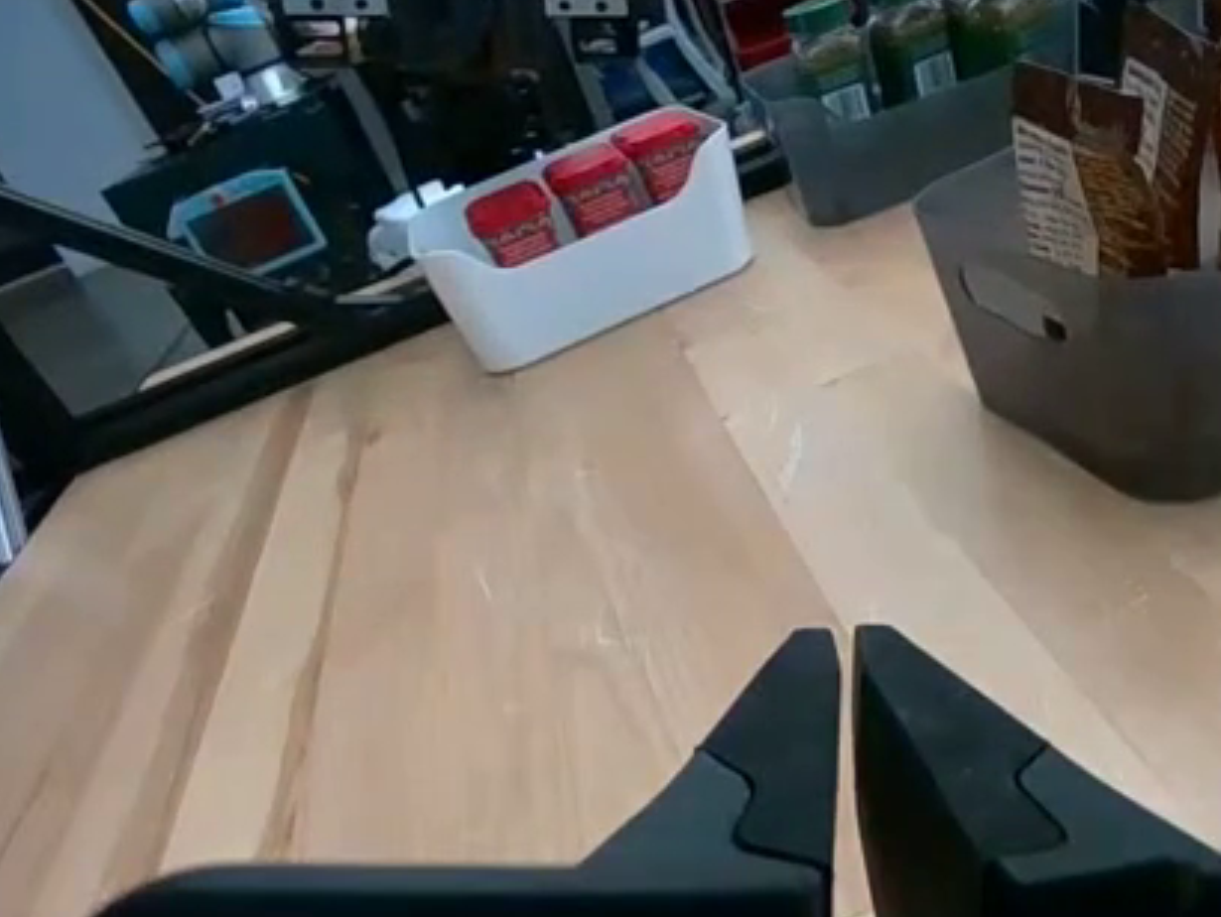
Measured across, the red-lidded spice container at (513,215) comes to 4 centimeters.
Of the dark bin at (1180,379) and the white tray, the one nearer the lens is the dark bin.
